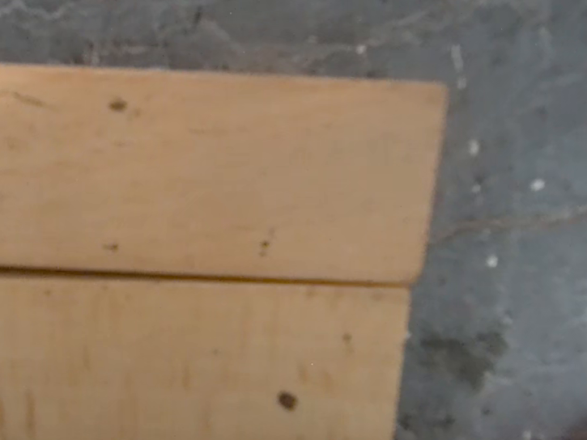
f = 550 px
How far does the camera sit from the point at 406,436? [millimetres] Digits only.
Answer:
103
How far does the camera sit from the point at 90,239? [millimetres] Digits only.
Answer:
67
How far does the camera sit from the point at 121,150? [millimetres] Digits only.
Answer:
66
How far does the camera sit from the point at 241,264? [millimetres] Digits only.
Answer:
74
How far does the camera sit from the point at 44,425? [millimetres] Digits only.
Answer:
72
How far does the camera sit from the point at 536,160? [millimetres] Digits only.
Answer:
97
